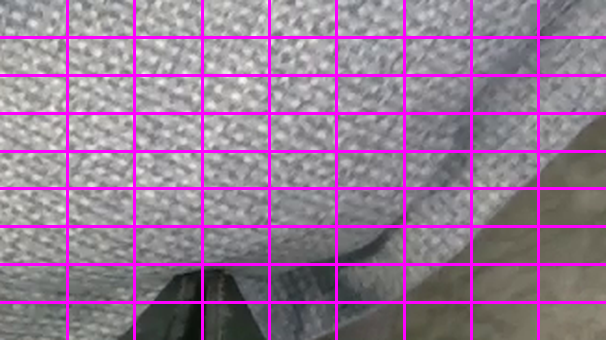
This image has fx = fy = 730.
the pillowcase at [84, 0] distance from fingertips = 6.2 centimeters
